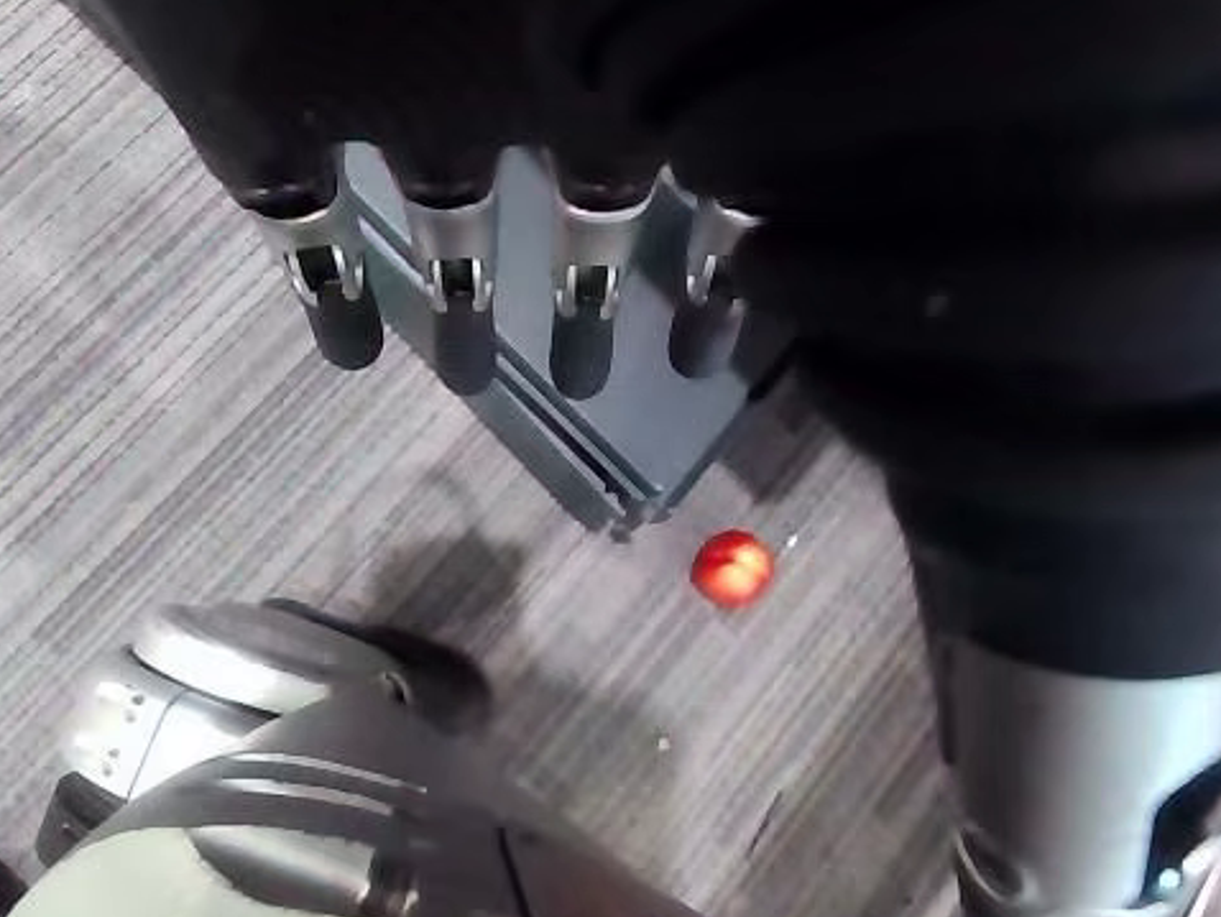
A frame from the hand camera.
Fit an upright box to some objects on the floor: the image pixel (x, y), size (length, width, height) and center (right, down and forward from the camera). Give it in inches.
1. red ball: [731, 568]; [2.2, 2.1, 1.7]; [3.5, 3.4, 24.3] in

